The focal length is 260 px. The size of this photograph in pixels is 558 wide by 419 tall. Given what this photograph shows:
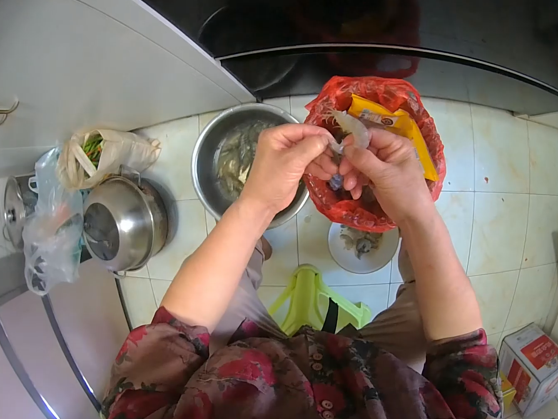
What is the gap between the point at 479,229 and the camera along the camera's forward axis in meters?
0.658

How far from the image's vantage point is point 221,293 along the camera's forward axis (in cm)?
31.6

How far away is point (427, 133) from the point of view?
1.348 feet

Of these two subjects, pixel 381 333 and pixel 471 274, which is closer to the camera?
pixel 381 333

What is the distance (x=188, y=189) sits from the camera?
83.9 cm

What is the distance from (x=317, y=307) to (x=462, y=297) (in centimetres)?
44.0

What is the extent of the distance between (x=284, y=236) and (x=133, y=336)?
0.564m

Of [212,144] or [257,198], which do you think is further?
[212,144]

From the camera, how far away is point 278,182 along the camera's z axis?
0.263 m

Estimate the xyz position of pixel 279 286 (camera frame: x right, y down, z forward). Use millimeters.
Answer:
(1, 242, 779)

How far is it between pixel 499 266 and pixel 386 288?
466 mm

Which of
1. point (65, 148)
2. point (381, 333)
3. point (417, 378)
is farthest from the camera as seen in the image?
point (65, 148)

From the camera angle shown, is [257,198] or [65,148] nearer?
[257,198]

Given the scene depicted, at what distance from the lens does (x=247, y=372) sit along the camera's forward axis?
0.774ft

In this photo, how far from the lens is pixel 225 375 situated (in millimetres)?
225

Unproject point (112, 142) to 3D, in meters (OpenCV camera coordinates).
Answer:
(-0.455, -0.190, 0.579)

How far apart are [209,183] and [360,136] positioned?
540 mm

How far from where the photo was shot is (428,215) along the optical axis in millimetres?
240

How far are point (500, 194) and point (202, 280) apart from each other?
92.1 cm

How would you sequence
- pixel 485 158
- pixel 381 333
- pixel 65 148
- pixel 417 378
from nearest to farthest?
pixel 417 378 → pixel 381 333 → pixel 65 148 → pixel 485 158

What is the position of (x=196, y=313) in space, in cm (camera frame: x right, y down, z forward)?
(-10.6, 13.2, 29.7)

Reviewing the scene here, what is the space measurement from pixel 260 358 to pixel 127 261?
547mm

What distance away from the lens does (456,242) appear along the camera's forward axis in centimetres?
68.9
